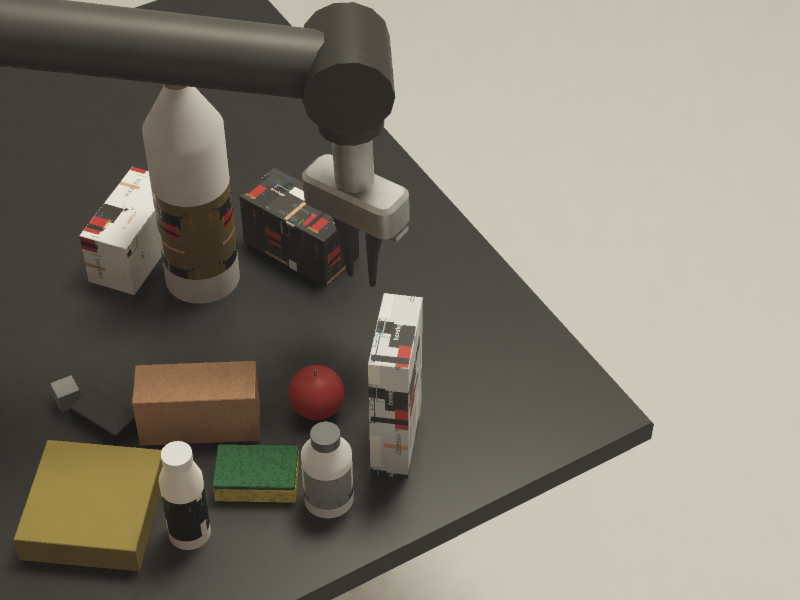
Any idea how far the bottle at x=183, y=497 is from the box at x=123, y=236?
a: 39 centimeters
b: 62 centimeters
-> a
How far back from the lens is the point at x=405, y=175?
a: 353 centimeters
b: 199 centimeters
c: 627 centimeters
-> b
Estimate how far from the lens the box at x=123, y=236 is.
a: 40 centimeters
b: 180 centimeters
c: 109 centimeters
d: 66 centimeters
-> b
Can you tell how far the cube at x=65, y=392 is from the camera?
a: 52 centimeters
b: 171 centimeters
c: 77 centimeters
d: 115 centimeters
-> b
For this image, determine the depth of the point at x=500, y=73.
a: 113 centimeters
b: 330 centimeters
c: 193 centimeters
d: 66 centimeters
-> b
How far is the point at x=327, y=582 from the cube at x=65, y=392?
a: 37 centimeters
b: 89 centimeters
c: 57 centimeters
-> a
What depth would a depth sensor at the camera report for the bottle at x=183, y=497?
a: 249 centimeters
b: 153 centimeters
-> b
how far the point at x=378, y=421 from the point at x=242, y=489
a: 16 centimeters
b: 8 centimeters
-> a
